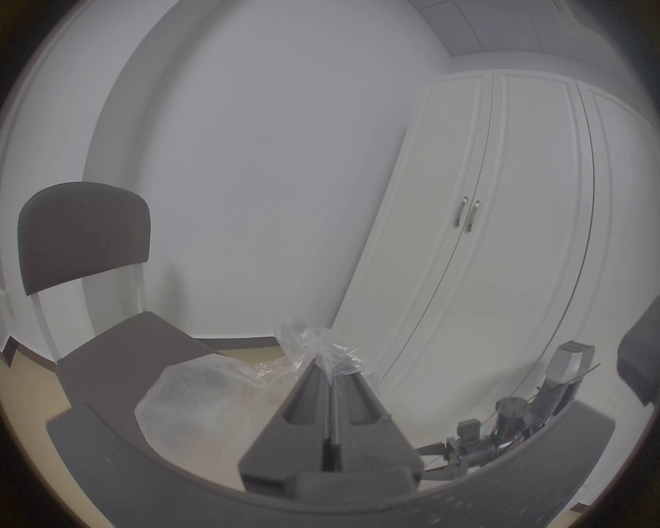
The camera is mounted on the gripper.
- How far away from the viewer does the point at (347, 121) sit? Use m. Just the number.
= 0.734
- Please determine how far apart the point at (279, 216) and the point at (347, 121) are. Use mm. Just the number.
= 586
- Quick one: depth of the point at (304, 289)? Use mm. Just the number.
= 1023
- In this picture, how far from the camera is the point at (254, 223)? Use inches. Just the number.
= 28.8
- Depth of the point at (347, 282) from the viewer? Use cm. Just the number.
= 118.2
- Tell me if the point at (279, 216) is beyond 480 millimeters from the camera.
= yes
